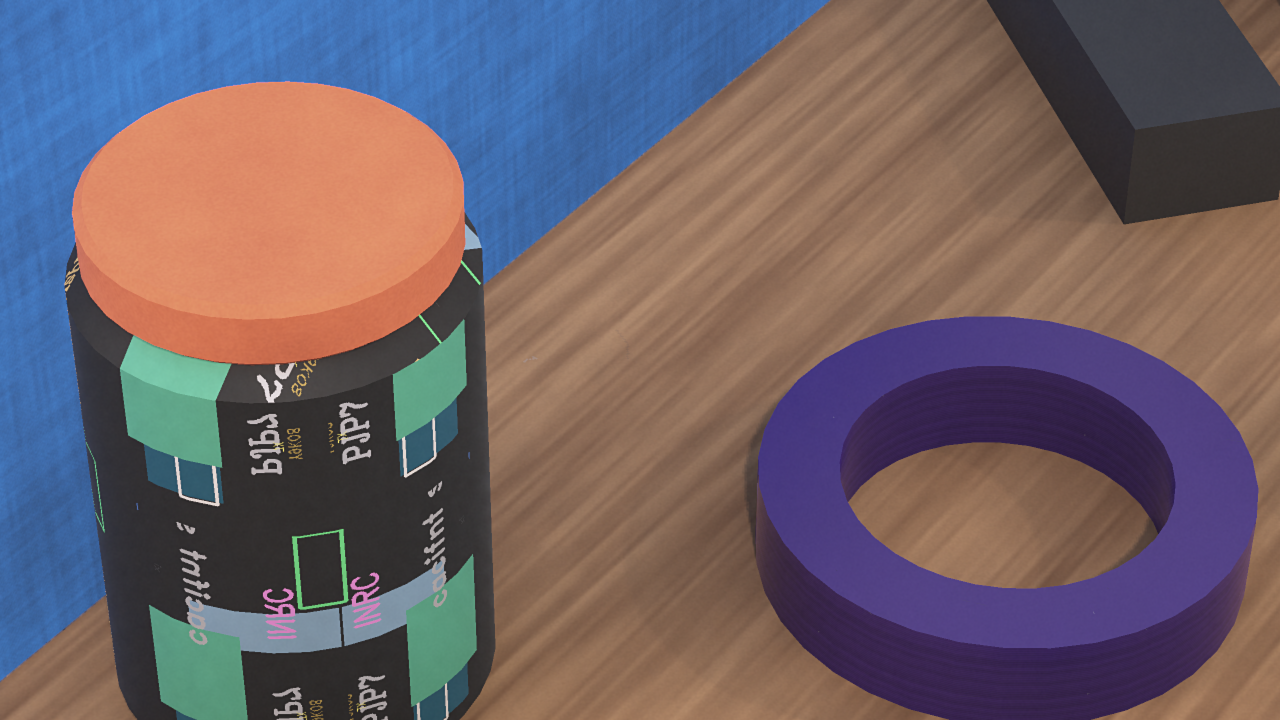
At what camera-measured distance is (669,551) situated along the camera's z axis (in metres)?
0.779

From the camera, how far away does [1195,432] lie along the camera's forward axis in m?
0.775

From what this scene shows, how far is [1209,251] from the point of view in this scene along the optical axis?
34.11 inches

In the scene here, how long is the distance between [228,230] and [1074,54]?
1.019 ft

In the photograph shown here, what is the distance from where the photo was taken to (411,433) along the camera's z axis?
666 millimetres

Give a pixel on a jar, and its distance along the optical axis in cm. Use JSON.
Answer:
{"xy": [286, 409], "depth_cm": 64.8}

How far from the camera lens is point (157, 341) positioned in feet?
2.125

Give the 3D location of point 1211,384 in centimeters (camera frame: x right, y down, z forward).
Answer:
(14.0, 0.6, 82.6)

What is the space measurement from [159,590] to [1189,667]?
0.748ft

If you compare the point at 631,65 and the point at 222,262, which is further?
the point at 631,65

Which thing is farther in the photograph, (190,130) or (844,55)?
(844,55)

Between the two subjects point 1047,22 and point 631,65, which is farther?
point 631,65

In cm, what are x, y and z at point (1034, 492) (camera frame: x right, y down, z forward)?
(9.3, 3.1, 79.5)

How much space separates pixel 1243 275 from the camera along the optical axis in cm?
85.9

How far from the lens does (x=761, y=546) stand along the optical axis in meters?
0.766

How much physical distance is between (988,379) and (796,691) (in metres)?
0.098

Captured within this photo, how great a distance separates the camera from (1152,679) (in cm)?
73.8

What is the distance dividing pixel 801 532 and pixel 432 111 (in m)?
0.428
